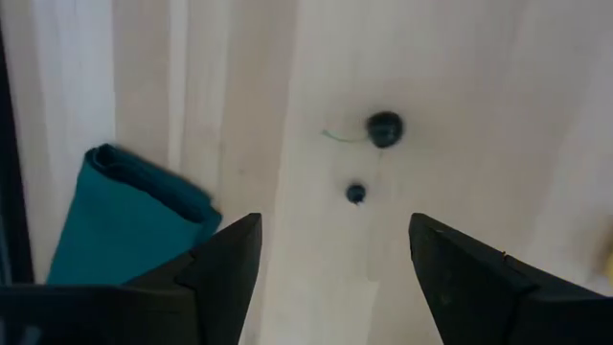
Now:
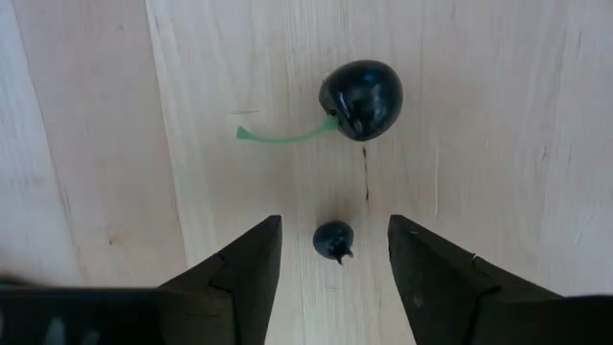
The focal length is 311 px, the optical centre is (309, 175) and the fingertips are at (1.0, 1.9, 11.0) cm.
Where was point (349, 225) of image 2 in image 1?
[366, 188]
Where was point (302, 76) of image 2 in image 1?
[359, 110]
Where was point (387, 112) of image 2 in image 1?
[395, 138]
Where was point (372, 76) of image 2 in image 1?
[391, 120]
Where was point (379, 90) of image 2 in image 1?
[393, 127]
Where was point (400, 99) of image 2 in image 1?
[403, 132]
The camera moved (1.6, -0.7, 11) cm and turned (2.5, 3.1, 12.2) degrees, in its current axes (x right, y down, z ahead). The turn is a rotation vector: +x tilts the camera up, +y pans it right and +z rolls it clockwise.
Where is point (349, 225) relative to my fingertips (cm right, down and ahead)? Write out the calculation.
In image 1: (366, 188)
Lens distortion: small
Corrected for the turn = (366, 188) rotated by (-2.5, -3.1, -12.2) degrees = (352, 191)
Shift in y = 191 - 225 = -34 px
Pixels from centre = 191 - 175 = 16 px
Depth = (focal length * move down - pixels from centre * move ahead) / shift = (311 * (-0.7) - 16 * 11) / (-34) = (-217.7 - 176) / (-34) = -393.7 / (-34) = 11.6 cm
Right of the camera = (x - centre x) * depth / focal length = (349 - 309) * 11.6 / 311 = 1.5 cm
Down from the camera = (y - centre y) * depth / focal length = (225 - 175) * 11.6 / 311 = 1.9 cm
Offset = (right, down, depth) - fingertips = (1.5, 1.9, 11.6) - (1.0, 1.9, 11.0) = (0.5, 0.0, 0.6) cm
Between the fingers? maybe
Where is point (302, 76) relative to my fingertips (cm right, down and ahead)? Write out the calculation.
In image 1: (359, 110)
Lens distortion: small
Corrected for the turn = (359, 110) rotated by (-2.5, -3.1, -12.2) degrees = (328, 117)
Shift in y = 117 - 76 = 41 px
Pixels from centre = 117 - 175 = -58 px
Depth = (focal length * move down - pixels from centre * move ahead) / shift = (311 * (-0.7) - (-58) * 11) / 41 = (-217.7 - (-638)) / 41 = 420.3 / 41 = 10.3 cm
Right of the camera = (x - centre x) * depth / focal length = (302 - 309) * 10.3 / 311 = -0.2 cm
Down from the camera = (y - centre y) * depth / focal length = (76 - 175) * 10.3 / 311 = -3.3 cm
Offset = (right, down, depth) - fingertips = (-0.2, -3.3, 10.3) - (1.0, 1.9, 11.0) = (-1.2, -5.2, -0.7) cm
Between the fingers? no
